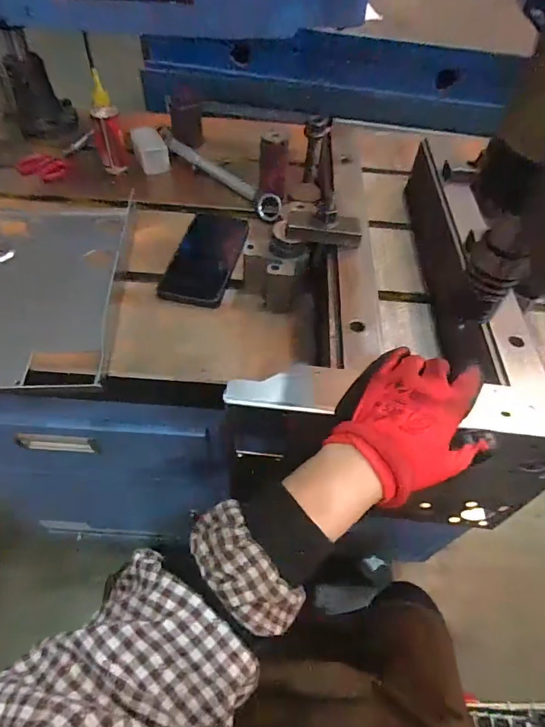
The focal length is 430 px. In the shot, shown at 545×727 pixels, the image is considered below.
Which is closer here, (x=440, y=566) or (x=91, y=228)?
(x=91, y=228)

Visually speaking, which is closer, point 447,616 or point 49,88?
point 49,88

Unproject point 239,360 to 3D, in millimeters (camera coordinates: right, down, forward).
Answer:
(-36, -3, 474)

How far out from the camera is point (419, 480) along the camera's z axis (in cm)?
29.7

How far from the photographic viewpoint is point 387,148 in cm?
76.5

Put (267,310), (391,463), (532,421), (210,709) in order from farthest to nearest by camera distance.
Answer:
(267,310), (532,421), (391,463), (210,709)

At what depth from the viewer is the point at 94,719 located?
193 mm

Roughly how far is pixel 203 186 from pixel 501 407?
0.566 meters

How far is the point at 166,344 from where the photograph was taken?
0.496m

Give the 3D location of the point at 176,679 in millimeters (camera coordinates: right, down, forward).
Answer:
(-52, 169, 230)

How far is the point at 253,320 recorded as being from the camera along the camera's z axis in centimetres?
50.7

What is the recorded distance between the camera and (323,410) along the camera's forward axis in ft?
1.131

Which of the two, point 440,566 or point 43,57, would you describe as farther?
point 440,566

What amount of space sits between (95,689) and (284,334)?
1.145ft

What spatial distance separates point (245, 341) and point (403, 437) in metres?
0.243

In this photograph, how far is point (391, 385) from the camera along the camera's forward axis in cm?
32.7

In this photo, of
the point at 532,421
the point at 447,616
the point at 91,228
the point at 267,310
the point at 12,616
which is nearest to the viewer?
the point at 532,421

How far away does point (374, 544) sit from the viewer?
1.010m

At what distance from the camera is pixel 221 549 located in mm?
257

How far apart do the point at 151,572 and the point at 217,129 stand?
75.3 centimetres

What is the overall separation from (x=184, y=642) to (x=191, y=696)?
3.1cm

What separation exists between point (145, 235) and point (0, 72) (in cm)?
39.9

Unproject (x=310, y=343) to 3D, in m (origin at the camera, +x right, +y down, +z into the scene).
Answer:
(0.042, -0.022, 0.475)
